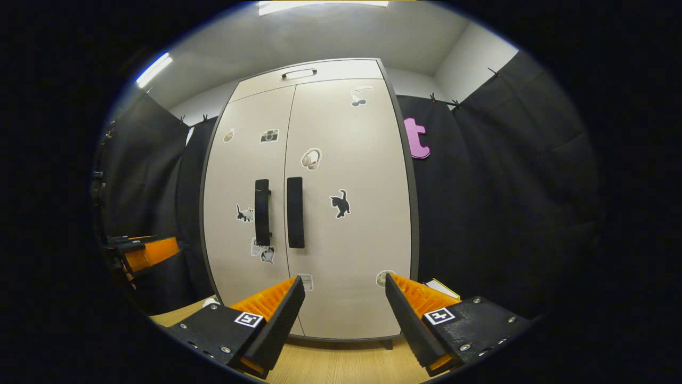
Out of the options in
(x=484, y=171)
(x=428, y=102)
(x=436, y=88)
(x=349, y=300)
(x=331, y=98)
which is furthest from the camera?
(x=436, y=88)

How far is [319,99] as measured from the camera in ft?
1.211

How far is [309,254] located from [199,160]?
88.0cm

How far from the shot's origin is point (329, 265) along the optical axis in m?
0.312

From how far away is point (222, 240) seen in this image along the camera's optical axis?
340 mm

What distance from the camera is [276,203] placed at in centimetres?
33.8

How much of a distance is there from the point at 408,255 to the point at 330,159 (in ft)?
0.891

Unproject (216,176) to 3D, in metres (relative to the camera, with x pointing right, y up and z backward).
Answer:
(-0.334, 0.060, -0.359)

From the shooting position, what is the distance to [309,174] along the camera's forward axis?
1.109ft

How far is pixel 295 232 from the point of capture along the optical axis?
11.81 inches

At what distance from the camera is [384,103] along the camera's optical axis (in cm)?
35.4

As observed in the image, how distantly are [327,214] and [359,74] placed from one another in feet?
1.513

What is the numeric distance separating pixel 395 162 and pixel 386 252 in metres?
0.205

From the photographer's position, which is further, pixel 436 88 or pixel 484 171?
pixel 436 88

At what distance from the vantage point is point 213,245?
339mm

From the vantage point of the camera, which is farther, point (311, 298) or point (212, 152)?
point (212, 152)

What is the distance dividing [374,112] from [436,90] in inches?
76.91

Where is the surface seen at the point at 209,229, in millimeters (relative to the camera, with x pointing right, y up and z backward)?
(-351, -101, -343)

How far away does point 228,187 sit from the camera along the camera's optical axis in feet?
1.158

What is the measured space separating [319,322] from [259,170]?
434 mm

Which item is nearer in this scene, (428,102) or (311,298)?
(311,298)

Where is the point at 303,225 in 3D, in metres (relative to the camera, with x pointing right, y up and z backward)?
(-0.070, -0.062, -0.301)

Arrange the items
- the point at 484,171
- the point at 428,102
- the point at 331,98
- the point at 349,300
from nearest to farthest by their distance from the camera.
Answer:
the point at 349,300 < the point at 331,98 < the point at 484,171 < the point at 428,102
